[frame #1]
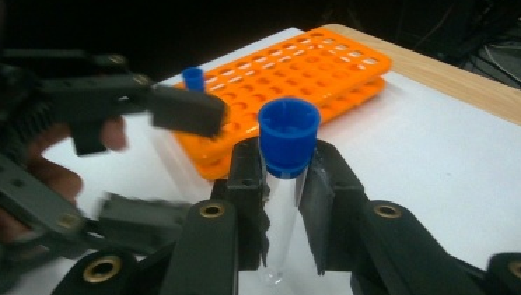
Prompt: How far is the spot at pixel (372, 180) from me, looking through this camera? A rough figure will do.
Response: About 28 centimeters

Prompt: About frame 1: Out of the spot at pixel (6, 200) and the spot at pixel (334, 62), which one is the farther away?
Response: The spot at pixel (334, 62)

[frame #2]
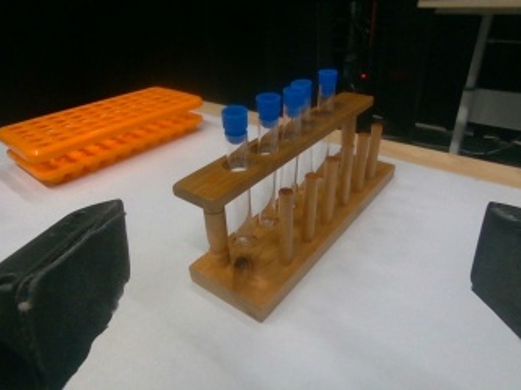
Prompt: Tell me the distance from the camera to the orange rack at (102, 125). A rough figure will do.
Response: About 44 centimeters

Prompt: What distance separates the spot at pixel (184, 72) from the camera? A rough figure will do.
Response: About 146 centimeters

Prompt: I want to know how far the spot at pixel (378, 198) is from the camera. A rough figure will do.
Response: About 35 centimeters

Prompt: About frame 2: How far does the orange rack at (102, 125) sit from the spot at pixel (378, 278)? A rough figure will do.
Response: About 37 centimeters

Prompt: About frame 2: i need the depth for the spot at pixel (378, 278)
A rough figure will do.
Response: About 26 centimeters

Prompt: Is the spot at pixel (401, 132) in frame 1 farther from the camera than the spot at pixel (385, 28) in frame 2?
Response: No

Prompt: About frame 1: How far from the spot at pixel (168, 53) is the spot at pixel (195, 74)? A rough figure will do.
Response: About 81 centimeters

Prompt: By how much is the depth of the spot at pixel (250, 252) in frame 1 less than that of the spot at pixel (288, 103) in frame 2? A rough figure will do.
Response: 18 centimeters

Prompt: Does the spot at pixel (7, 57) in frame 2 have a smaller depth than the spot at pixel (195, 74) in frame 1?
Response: No

